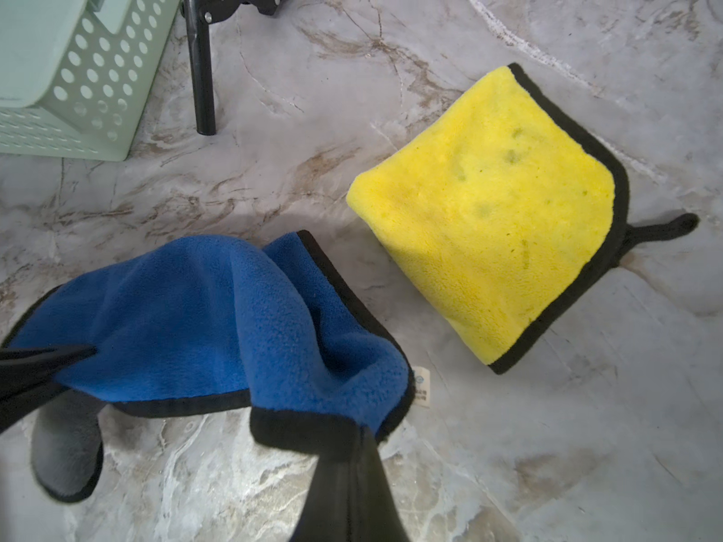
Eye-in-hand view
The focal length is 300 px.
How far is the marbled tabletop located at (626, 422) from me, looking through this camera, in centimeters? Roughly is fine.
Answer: About 19 centimeters.
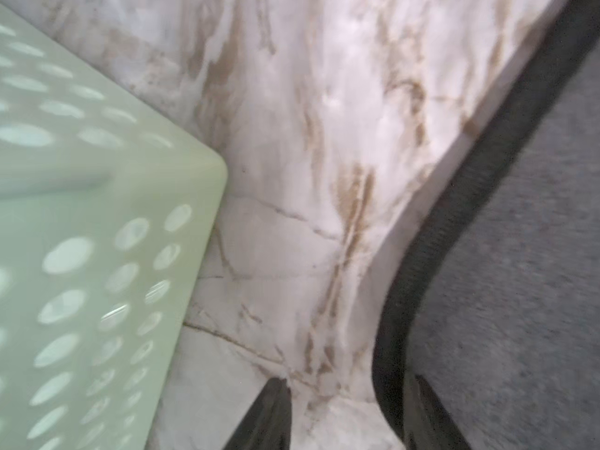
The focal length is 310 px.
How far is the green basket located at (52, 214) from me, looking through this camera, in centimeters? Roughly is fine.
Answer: About 7 centimeters.
